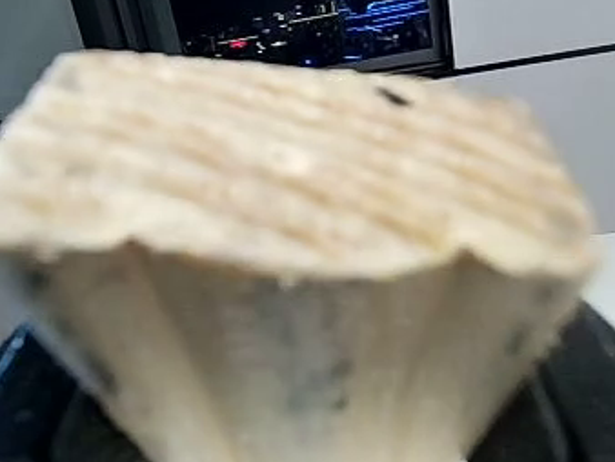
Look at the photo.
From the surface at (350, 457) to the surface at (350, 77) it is 4.4 cm.
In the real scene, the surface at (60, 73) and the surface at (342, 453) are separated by 5.3 cm, point to point.
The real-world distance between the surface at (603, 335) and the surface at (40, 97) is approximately 7.0 cm.
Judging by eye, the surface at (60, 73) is 6.2 cm from the camera.
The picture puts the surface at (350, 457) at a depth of 6.5 cm.
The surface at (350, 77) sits 6.4 cm from the camera.
